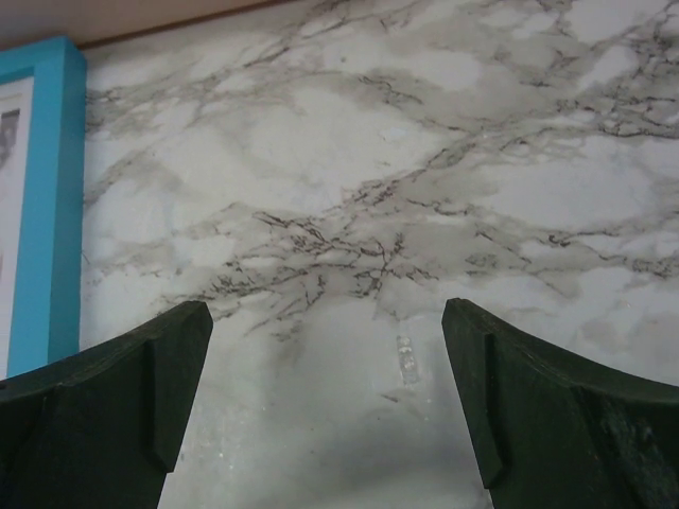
**Question:** depth check: the point at (253, 418) vs the point at (476, 48), which is farther
**Answer:** The point at (476, 48).

**Question:** farther from camera: the point at (430, 261) or the point at (31, 83)?
**Answer:** The point at (31, 83).

**Question:** Estimate the distance between the camera and the point at (448, 213). (in centimetres)
**Answer:** 20.6 centimetres.

**Question:** distance from camera to the point at (308, 70), in centimetres?
**Answer:** 25.3 centimetres.

**Question:** Along the viewing direction, how far away is the point at (55, 483), in centimetres?
**Answer:** 7.1 centimetres.

**Question:** Next, the distance between the point at (253, 418) and the point at (430, 261). (in centimetres)
**Answer:** 10.7 centimetres.

**Question:** If I drew a straight line from the point at (31, 83) to the point at (308, 70), how long would it be, in centimetres?
**Answer:** 17.6 centimetres.

